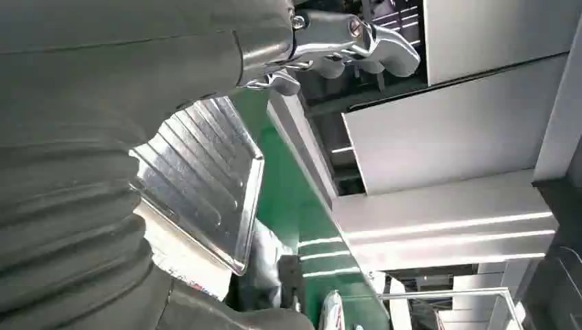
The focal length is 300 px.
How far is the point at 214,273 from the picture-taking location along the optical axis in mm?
334

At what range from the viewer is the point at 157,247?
26.5cm

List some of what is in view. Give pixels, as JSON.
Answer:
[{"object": "scale tray", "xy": [205, 178]}]
